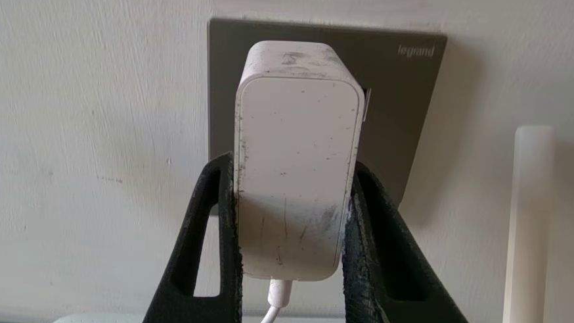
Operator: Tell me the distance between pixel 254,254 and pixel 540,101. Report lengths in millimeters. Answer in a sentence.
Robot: distance from pixel 254,254 to pixel 540,101 is roughly 146 mm
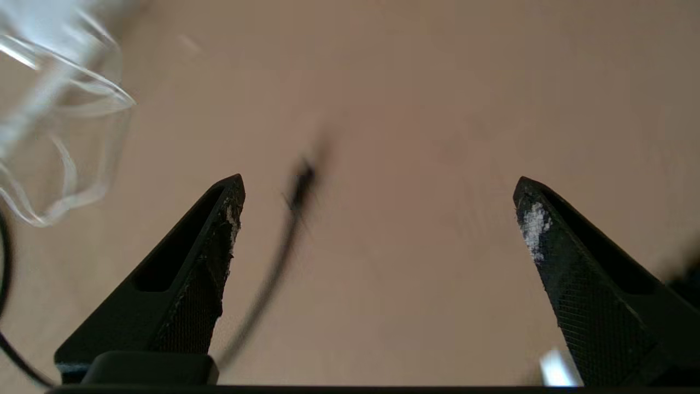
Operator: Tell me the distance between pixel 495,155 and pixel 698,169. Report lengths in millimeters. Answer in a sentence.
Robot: distance from pixel 495,155 to pixel 698,169 is roughly 112 mm
